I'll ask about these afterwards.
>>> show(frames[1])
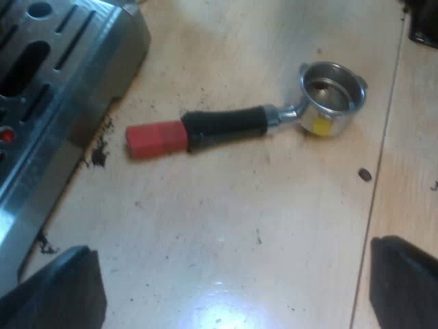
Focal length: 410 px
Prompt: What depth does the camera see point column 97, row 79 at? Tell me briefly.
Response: Close to 31.8cm.

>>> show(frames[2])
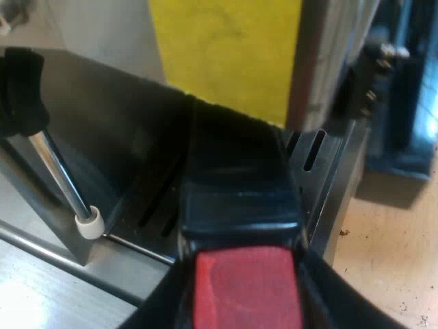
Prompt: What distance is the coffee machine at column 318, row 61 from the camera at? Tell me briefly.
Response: 6.5cm or so.

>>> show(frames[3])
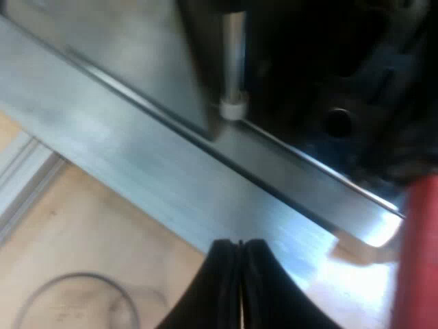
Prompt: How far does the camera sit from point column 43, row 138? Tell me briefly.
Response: Approximately 25.9cm.

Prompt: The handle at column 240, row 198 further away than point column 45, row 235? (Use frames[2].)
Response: nope

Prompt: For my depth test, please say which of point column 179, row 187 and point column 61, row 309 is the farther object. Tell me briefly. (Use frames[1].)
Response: Point column 179, row 187, it's more distant.

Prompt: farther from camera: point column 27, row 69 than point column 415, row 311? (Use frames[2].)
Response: nope

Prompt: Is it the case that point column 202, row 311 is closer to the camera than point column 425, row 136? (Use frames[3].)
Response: yep

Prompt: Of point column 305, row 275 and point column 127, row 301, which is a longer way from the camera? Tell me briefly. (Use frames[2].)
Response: Farther: point column 127, row 301

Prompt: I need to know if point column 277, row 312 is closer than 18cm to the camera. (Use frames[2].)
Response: yep

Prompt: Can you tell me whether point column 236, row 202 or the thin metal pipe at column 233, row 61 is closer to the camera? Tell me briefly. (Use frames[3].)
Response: The nearer one is the thin metal pipe at column 233, row 61.

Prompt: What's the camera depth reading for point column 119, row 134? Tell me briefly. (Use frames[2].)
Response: Around 23.1cm.

